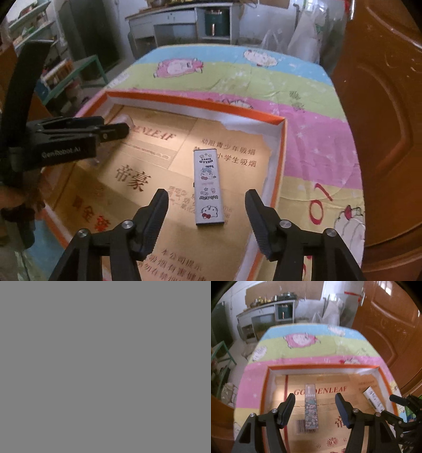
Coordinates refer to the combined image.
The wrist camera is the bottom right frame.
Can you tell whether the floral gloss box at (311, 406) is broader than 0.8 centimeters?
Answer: Yes
